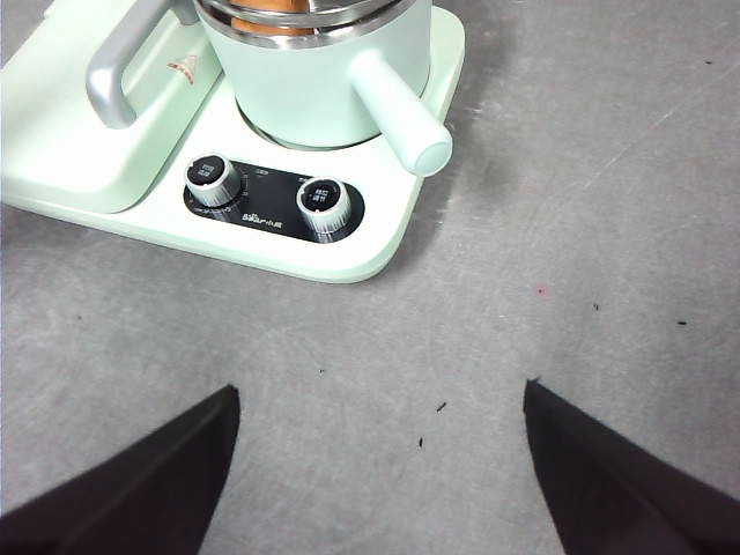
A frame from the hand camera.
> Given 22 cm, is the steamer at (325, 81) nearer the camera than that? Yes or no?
No.
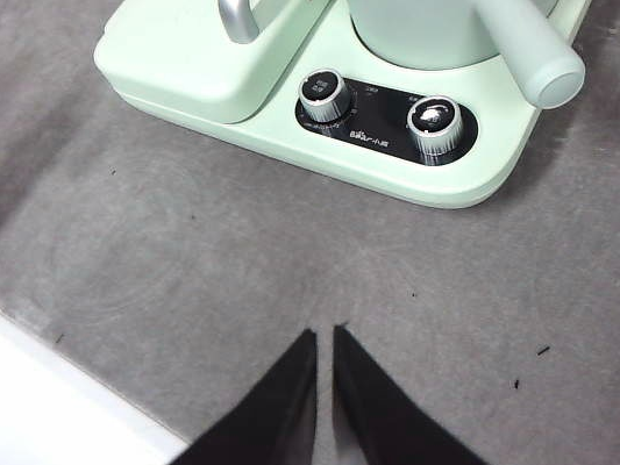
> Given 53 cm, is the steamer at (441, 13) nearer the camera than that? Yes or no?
Yes.
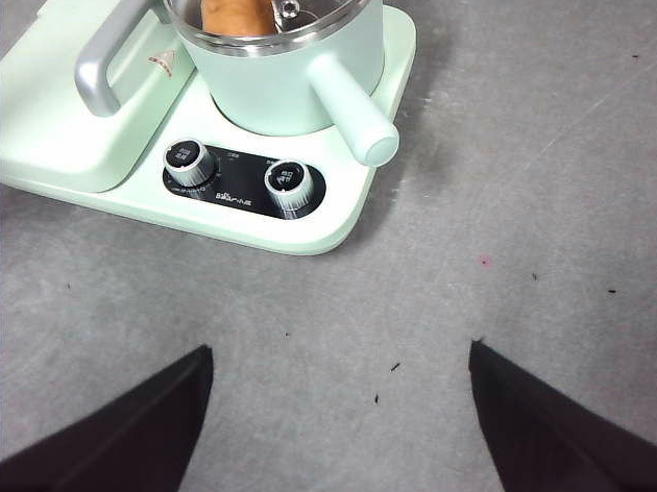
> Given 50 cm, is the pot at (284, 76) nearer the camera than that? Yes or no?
Yes.
